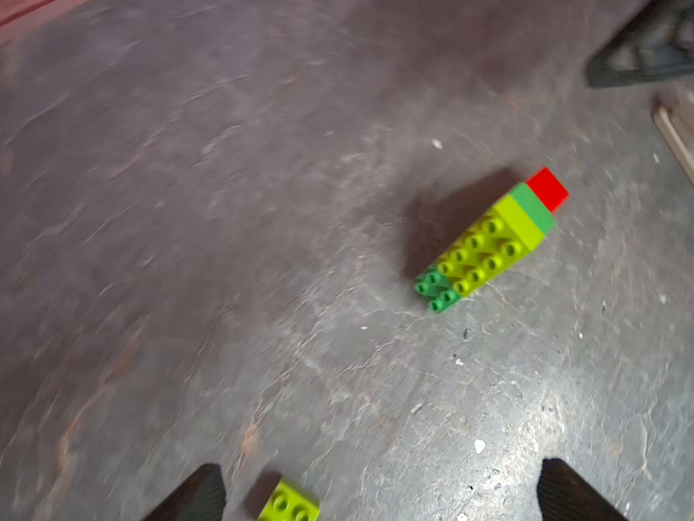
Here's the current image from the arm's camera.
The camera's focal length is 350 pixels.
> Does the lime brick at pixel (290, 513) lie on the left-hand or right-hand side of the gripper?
left
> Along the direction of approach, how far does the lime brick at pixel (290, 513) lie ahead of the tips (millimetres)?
72
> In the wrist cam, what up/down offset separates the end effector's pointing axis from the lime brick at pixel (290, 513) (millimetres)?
down 134
